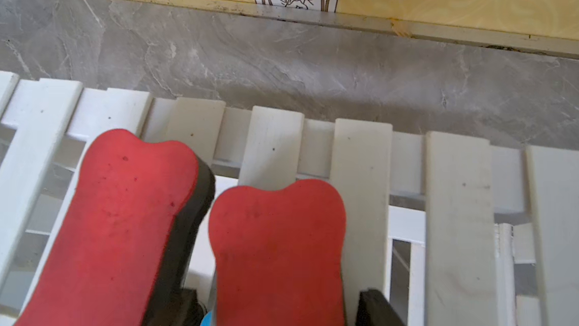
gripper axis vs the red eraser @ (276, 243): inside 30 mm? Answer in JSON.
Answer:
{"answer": true}
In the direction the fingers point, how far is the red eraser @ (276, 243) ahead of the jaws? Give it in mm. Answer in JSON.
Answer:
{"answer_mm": 5}
